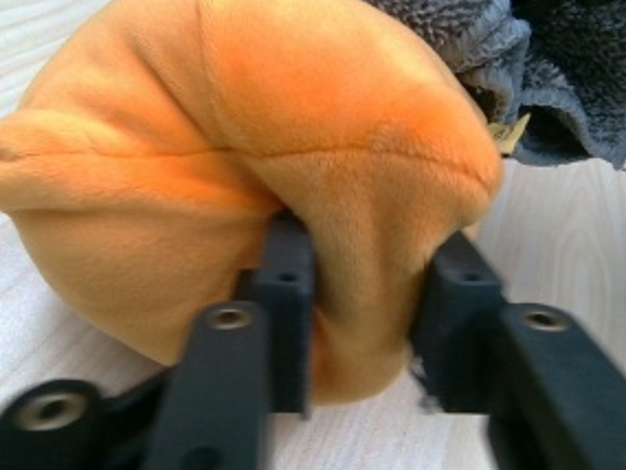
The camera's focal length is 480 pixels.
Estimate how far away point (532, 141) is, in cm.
16.2
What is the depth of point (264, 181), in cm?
8.8
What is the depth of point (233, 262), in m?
0.10
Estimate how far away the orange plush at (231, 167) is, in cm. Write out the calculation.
Real span ~ 8.0 cm
Opposite edges: (43, 71), (422, 265)
Span in the image = sqrt((422 - 43)**2 + (265 - 71)**2) = 426 px
Depth = focal length * real span / span in the image = 480 * 8.0 / 426 = 9.0 cm
